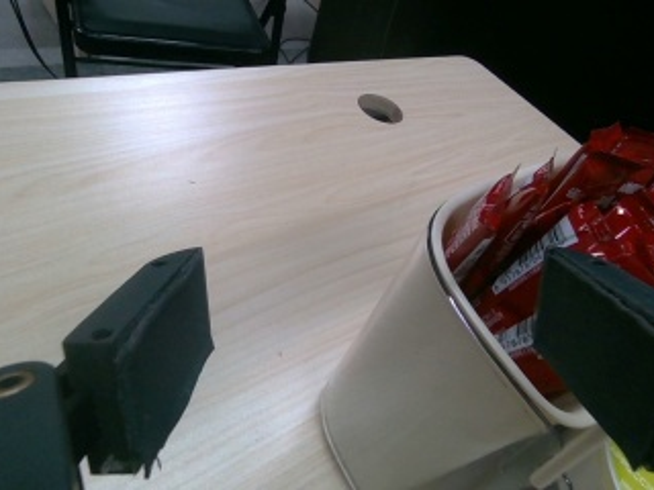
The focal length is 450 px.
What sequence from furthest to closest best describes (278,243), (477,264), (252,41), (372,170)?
1. (252,41)
2. (372,170)
3. (278,243)
4. (477,264)

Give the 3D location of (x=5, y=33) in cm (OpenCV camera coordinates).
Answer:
(-90.5, -59.5, 124.2)

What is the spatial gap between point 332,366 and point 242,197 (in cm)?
13.6

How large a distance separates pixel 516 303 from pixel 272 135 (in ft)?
0.88

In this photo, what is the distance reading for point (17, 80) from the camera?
114.1cm

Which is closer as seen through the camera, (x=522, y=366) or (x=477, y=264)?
(x=522, y=366)

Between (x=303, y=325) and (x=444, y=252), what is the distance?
0.14 metres

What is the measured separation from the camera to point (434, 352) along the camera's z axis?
0.446 ft

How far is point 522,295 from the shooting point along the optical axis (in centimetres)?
14.9

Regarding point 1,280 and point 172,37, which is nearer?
point 1,280

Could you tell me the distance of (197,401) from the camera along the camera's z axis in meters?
0.22

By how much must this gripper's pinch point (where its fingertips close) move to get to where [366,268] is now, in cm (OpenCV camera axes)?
(1.7, 0.9, 19.4)

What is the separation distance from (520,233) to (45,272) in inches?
9.19

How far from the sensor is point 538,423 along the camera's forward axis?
0.11 metres

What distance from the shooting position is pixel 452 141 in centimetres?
45.2

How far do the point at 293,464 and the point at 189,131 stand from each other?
0.25 meters

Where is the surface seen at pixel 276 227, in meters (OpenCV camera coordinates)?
(-0.035, -0.012, 0.306)

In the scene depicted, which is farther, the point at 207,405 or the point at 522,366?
the point at 207,405

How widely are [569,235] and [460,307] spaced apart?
47 millimetres

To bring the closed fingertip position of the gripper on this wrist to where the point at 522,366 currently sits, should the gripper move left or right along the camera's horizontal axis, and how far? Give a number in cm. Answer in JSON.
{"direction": "right", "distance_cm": 4.9}

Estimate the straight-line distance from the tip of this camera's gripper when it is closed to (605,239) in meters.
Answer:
0.08

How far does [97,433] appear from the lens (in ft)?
0.21

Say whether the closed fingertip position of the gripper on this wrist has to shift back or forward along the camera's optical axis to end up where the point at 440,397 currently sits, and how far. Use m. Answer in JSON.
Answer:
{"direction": "forward", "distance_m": 0.026}

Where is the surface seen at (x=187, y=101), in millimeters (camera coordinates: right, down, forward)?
(-115, -119, 365)

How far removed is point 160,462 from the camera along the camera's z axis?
19.7cm

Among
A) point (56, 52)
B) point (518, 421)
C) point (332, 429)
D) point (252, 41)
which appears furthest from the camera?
point (56, 52)

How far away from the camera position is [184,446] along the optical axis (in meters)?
0.20
